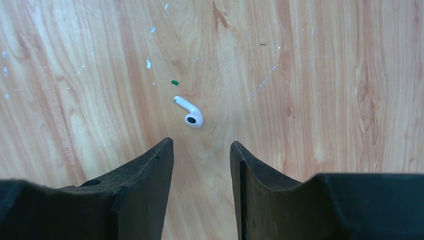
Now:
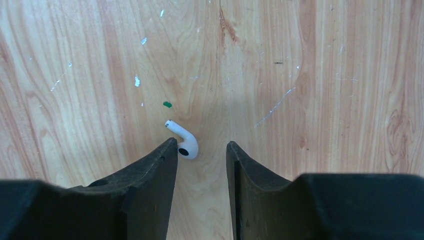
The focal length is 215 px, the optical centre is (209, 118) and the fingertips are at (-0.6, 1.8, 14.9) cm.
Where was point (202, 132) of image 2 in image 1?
[205, 106]
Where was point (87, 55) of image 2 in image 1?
[106, 43]
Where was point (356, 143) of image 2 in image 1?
[333, 111]
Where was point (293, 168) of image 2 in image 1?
[283, 135]
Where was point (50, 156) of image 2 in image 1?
[77, 132]
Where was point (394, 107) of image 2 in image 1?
[361, 79]
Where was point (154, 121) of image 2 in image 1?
[164, 98]
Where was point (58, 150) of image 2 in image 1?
[84, 126]
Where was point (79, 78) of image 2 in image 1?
[100, 63]
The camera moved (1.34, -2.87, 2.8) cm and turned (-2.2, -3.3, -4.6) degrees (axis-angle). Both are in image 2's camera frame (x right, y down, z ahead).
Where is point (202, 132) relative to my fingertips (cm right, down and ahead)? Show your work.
Match in image 1: (205, 106)
Lens distortion: small
With the camera's turn undone = (205, 106) rotated by (2.2, 3.3, 4.6) degrees = (219, 98)
Shift in y = 98 − 132 = -34 px
Pixels from centre = 98 − 118 = -20 px
Depth = (focal length × move down − pixels from centre × move ahead) / shift = (215 × (-2.87) − (-20) × 2.8) / (-34) = (-617.05 − (-56)) / (-34) = -561.05 / (-34) = 16.5 cm
Right of the camera = (x − centre x) × depth / focal length = (202 − 209) × 16.5 / 215 = -0.5 cm
Down from the camera = (y − centre y) × depth / focal length = (132 − 118) × 16.5 / 215 = 1.1 cm
Offset = (right, down, depth) − fingertips = (-0.5, 1.1, 16.5) − (-0.6, 1.8, 14.9) = (0.1, -0.7, 1.6) cm
Between the fingers? no
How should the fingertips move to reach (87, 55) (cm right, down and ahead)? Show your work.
Match in image 1: (106, 43)
Lens distortion: small
With the camera's turn undone = (106, 43) rotated by (2.2, 3.3, 4.6) degrees = (126, 28)
Shift in x = 126 − 87 = 39 px
Pixels from centre = 126 − 209 = -83 px
Depth = (focal length × move right − pixels from centre × move ahead) / shift = (215 × 1.34 − (-83) × 2.8) / 39 = (288.1 − (-232.4)) / 39 = 520.5 / 39 = 13.3 cm
Right of the camera ≈ -7.7 cm
Down from the camera ≈ -4.0 cm
Offset = (right, down, depth) − fingertips = (-7.7, -4.0, 13.3) − (-0.6, 1.8, 14.9) = (-7.1, -5.8, -1.6) cm
Between the fingers? no
